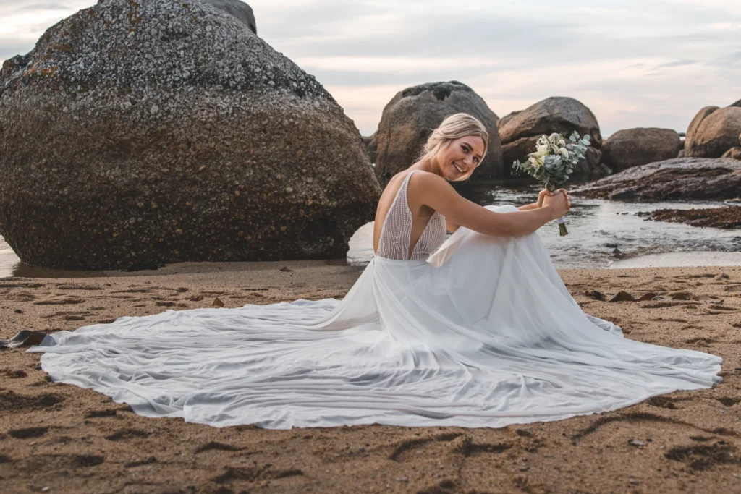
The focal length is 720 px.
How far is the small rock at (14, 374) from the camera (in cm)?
371.1
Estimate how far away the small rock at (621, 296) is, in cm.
597.3
